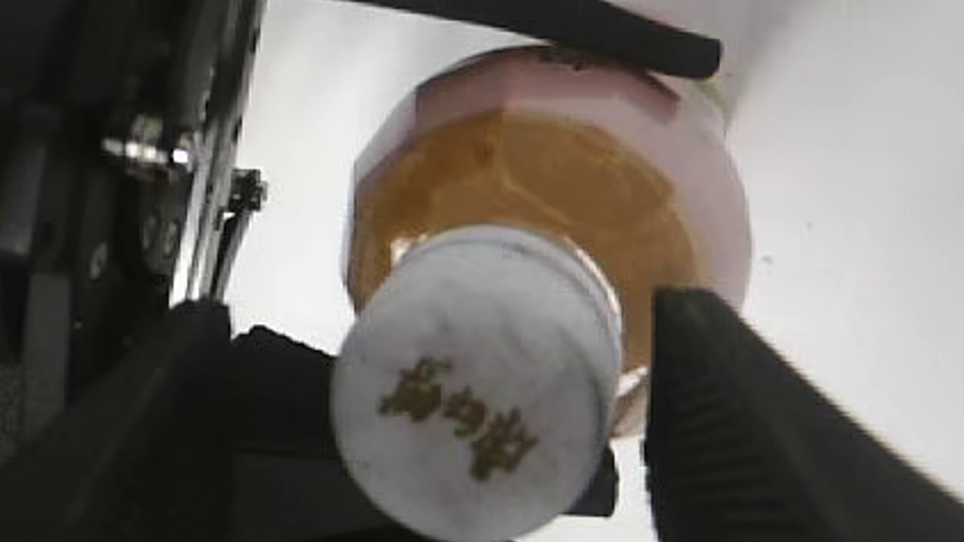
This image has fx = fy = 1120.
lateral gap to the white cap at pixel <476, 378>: 0.003 m right
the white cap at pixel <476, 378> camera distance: 0.115 m
